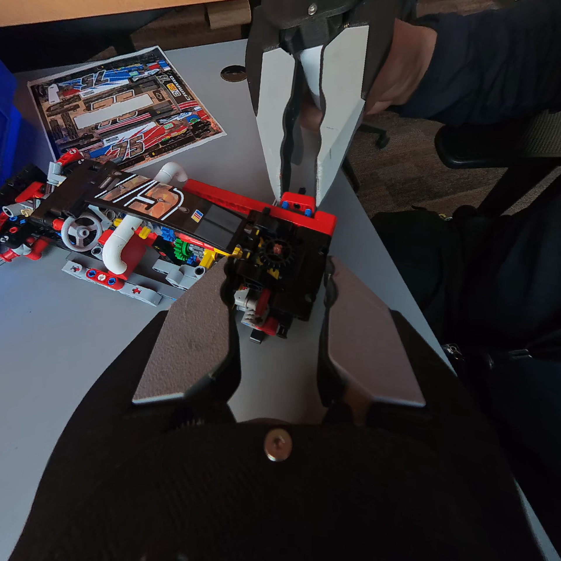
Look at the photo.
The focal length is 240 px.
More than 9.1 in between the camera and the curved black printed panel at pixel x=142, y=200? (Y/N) N.
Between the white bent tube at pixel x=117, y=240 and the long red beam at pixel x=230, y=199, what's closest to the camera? The white bent tube.
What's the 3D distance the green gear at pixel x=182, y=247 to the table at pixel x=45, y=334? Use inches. 4.6 in.
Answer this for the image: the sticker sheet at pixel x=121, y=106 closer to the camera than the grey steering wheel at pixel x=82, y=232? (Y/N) N.
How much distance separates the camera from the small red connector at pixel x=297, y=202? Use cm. 15.3 cm.
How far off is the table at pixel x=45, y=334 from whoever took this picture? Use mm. 164 mm.
